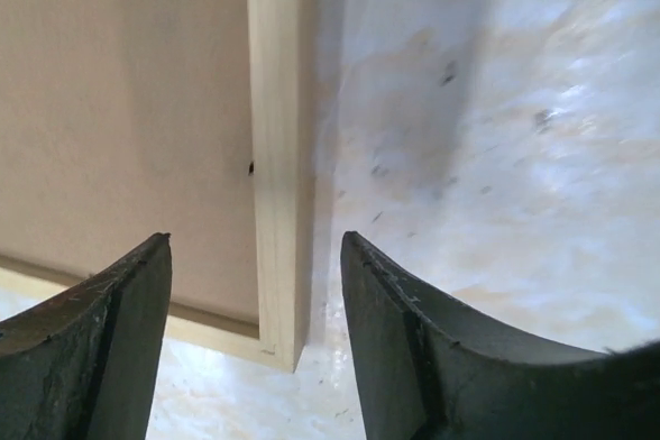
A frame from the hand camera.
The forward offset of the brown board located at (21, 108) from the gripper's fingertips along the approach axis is 0.07 m.
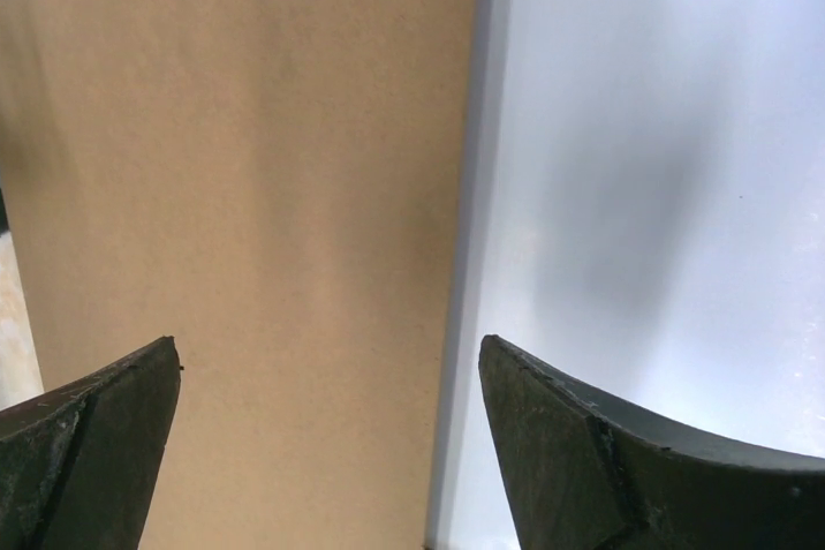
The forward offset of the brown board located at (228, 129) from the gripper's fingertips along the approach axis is 0.12 m.
